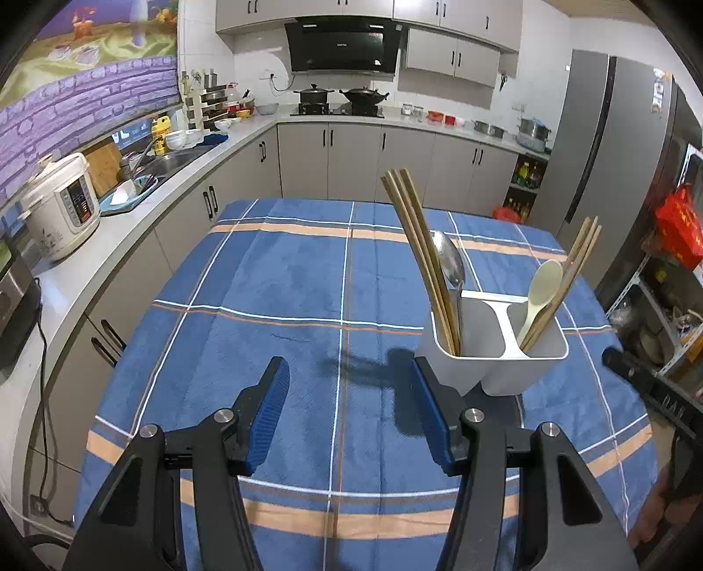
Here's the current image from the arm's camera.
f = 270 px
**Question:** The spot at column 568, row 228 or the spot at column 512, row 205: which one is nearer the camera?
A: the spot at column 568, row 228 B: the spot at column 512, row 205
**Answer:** A: the spot at column 568, row 228

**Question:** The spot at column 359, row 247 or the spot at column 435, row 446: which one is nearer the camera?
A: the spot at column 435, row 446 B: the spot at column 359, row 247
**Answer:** A: the spot at column 435, row 446

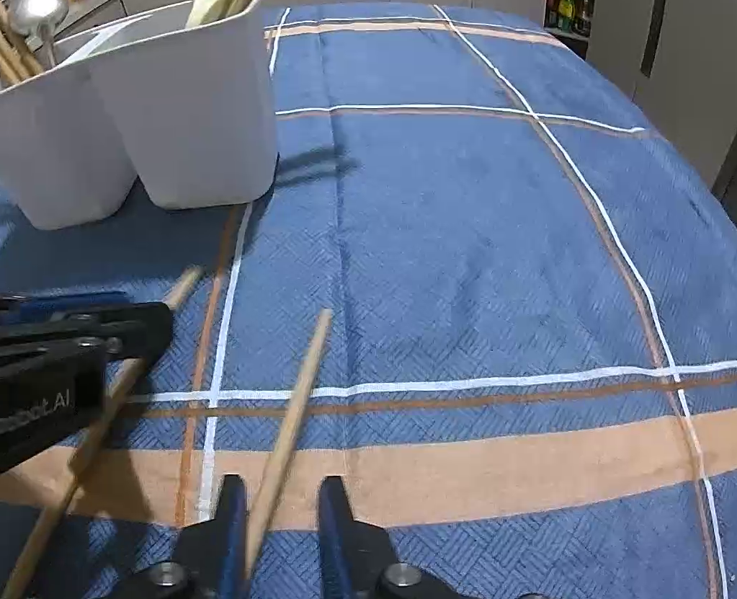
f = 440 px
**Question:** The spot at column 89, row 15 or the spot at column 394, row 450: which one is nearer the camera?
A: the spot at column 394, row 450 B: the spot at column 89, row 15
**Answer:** A: the spot at column 394, row 450

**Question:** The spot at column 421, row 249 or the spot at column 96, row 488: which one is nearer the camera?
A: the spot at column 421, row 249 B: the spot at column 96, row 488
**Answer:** B: the spot at column 96, row 488

